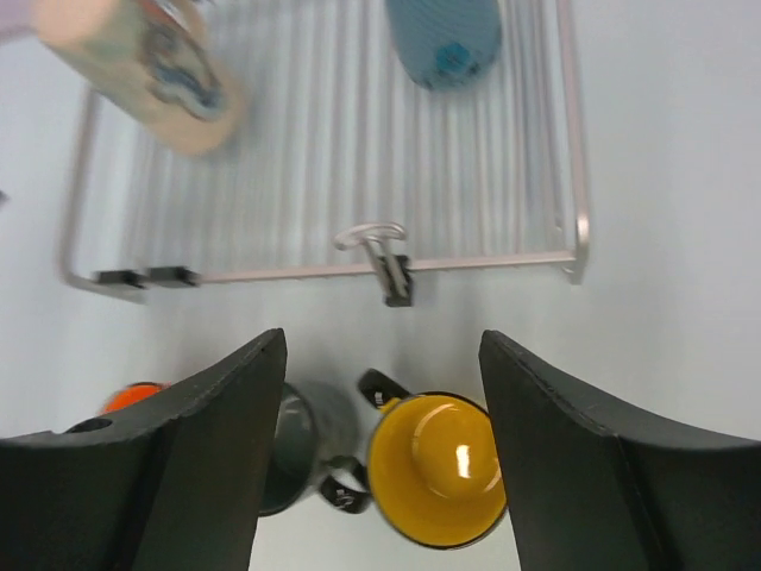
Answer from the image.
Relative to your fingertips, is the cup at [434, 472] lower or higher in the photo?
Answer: The cup at [434, 472] is lower in the photo.
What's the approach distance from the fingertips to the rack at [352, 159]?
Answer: Around 11.1 in forward.
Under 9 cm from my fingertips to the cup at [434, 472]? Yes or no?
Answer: No.
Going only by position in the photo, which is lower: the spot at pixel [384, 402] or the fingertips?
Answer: In the photo, the spot at pixel [384, 402] appears lower than the fingertips.
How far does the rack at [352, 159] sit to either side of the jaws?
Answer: Around 1.2 in left.
